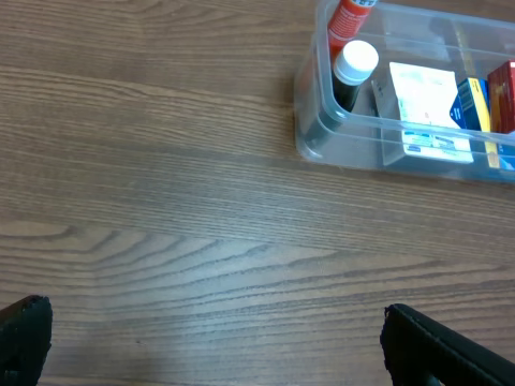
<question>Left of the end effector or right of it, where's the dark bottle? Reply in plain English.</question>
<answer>Going by the photo, right.</answer>
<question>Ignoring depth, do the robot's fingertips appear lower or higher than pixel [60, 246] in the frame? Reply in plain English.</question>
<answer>In the frame, the robot's fingertips appear lower than pixel [60, 246].</answer>
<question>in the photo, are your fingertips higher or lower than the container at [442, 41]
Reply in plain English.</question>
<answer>The fingertips are lower in the photo.</answer>
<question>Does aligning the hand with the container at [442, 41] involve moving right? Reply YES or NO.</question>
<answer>YES</answer>
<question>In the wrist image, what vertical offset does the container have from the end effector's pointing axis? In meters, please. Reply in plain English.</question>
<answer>Looks like 0.057 m up.</answer>
